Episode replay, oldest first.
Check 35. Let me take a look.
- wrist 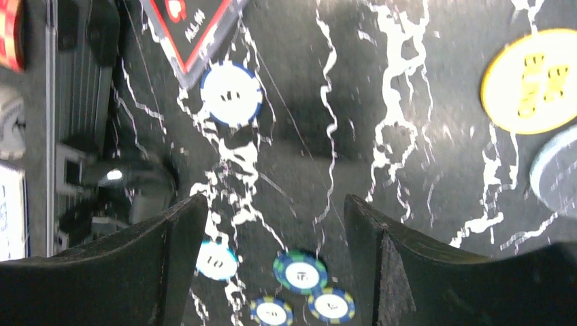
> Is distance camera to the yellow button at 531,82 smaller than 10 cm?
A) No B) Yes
A
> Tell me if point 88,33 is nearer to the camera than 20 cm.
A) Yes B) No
A
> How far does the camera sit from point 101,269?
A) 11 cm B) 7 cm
B
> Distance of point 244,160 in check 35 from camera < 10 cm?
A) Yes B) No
B
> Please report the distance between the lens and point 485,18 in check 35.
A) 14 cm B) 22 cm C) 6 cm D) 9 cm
A
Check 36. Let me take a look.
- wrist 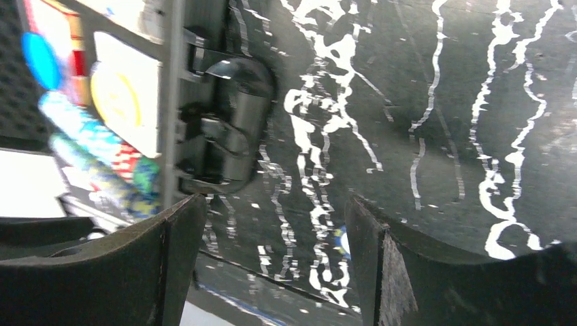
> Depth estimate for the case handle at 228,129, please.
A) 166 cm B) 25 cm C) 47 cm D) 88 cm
B
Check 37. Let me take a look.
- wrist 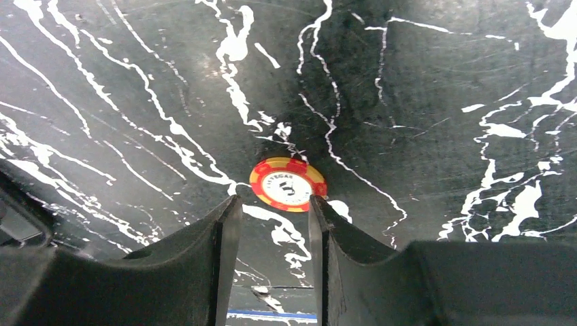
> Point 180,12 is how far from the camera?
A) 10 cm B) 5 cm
A
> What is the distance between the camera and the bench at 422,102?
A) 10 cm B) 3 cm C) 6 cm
A
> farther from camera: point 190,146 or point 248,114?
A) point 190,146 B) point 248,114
A
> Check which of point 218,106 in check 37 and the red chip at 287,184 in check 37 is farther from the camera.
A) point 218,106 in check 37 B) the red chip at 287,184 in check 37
B
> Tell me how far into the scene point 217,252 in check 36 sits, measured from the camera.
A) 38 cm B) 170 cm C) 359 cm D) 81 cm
A
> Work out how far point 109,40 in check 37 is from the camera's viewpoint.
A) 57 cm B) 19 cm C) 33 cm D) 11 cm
D
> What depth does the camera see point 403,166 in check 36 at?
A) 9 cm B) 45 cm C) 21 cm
C
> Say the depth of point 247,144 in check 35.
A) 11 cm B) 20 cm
B
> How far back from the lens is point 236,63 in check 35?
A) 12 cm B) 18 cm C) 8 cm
B
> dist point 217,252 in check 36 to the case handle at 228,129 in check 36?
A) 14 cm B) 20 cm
B
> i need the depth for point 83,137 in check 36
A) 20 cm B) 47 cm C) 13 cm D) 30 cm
D
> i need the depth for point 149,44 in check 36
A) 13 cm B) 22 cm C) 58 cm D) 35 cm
B
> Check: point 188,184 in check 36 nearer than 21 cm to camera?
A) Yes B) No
B
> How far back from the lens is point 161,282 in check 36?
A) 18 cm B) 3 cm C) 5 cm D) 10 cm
D
